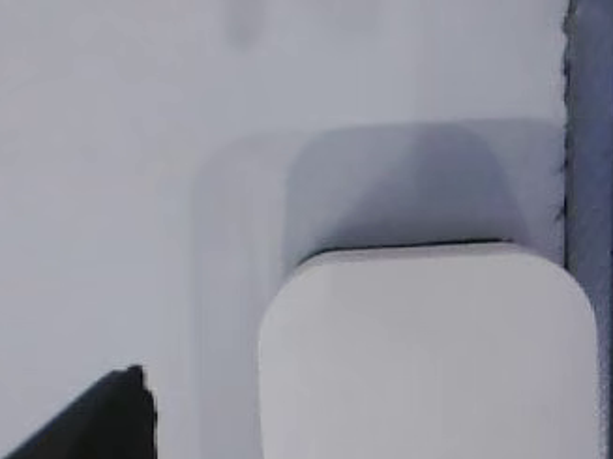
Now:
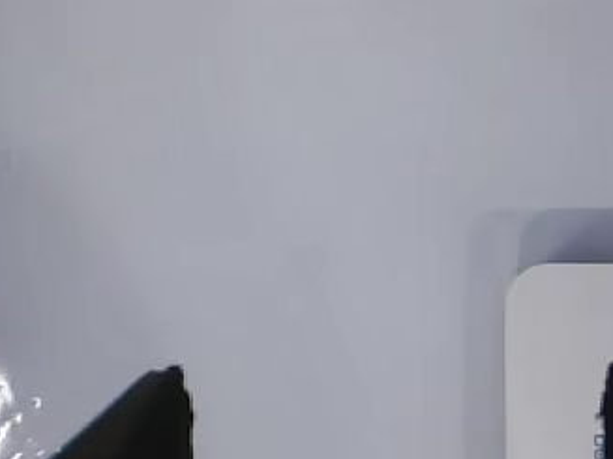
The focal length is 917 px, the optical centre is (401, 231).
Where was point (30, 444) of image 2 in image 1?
out of view
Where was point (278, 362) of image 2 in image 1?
out of view
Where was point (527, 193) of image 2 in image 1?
[294, 101]
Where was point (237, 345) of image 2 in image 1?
out of view
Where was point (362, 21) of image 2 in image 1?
out of view
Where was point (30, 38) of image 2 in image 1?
out of view
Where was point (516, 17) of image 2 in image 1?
out of view
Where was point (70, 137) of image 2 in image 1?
out of view
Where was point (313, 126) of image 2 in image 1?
out of view
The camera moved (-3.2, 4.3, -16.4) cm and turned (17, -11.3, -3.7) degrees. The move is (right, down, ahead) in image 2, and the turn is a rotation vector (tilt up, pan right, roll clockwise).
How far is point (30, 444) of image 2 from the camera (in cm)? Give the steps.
In image 1: out of view, so can't triangulate
Estimated depth ≈ 37.0 cm
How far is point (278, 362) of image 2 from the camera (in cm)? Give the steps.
In image 1: out of view, so can't triangulate
Estimated depth ≈ 35.7 cm
